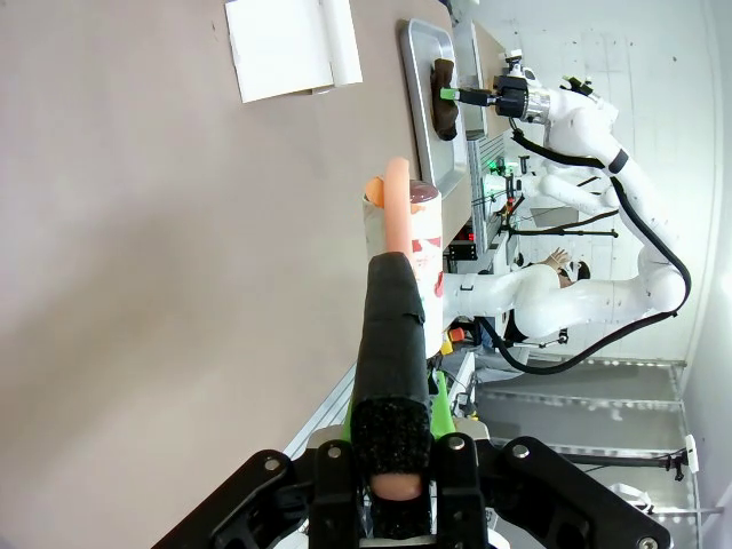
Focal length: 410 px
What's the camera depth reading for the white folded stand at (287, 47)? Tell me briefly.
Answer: The depth is 0.325 metres.
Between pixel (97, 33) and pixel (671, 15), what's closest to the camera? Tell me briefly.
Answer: Pixel (97, 33), by the look of it.
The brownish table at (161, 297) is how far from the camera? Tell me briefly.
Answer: 0.282 metres, roughly.
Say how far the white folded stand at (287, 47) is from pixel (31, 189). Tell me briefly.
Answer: 0.252 metres
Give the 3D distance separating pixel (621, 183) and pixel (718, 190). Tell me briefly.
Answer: Just about 3.962 metres.
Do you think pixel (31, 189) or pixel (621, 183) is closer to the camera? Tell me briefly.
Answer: Looks like pixel (31, 189).
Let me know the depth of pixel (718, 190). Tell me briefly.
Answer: I'd say 3.071 metres.
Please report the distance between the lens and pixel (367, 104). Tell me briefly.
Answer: 0.555 metres from the camera.
